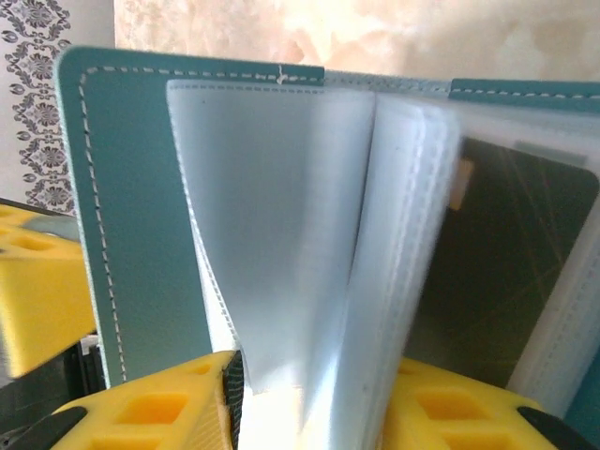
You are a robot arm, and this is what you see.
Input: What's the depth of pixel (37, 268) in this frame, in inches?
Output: 4 in.
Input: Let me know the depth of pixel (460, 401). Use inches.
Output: 3 in.
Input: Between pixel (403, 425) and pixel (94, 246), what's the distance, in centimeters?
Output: 7 cm.
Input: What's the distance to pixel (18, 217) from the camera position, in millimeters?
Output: 122 mm.
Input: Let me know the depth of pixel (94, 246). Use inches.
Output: 3 in.
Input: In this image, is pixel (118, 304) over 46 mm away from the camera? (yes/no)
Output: Yes.
